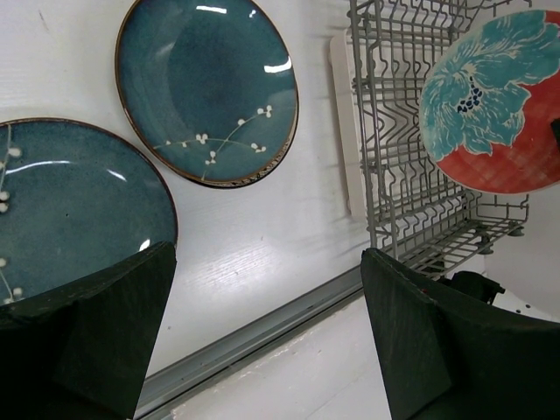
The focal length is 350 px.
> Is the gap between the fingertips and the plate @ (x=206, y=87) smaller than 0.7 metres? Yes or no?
yes
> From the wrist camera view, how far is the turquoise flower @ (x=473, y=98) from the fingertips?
42.8 centimetres
